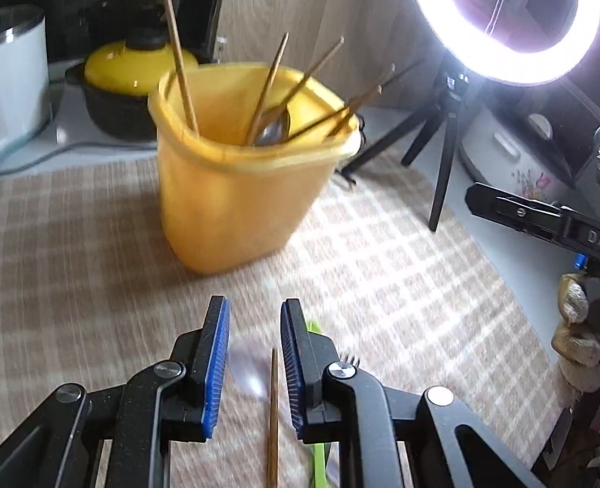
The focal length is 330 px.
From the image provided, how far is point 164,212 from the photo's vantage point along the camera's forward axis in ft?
0.83

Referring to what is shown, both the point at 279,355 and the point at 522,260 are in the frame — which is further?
the point at 522,260

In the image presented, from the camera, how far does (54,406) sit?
0.174 feet

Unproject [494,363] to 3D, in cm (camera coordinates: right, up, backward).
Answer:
(23.9, -14.5, -32.7)

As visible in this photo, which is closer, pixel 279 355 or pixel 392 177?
pixel 279 355

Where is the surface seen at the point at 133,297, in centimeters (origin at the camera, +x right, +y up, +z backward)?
(-13.3, -4.6, -23.8)

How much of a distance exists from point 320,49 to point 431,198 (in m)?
0.31

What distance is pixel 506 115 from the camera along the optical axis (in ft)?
1.66

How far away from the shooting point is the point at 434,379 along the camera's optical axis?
290mm

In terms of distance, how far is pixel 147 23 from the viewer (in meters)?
0.41

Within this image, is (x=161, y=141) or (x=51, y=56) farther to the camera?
(x=51, y=56)

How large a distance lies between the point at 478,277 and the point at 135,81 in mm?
495

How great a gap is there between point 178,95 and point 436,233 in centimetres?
37.2

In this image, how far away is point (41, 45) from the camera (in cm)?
23.5

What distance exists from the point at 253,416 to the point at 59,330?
0.533ft

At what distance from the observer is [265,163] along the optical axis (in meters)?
0.18

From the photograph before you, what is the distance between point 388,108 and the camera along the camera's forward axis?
676 mm

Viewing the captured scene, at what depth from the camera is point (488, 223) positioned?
51.5cm

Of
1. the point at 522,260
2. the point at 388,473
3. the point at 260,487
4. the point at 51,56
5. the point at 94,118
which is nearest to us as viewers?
the point at 388,473

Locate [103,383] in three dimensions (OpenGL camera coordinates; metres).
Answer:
(-0.137, -0.104, -0.190)

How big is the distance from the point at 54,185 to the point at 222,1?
1.070 feet

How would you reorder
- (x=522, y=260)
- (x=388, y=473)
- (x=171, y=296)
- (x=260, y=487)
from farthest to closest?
(x=522, y=260)
(x=171, y=296)
(x=260, y=487)
(x=388, y=473)

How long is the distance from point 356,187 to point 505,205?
0.27 meters
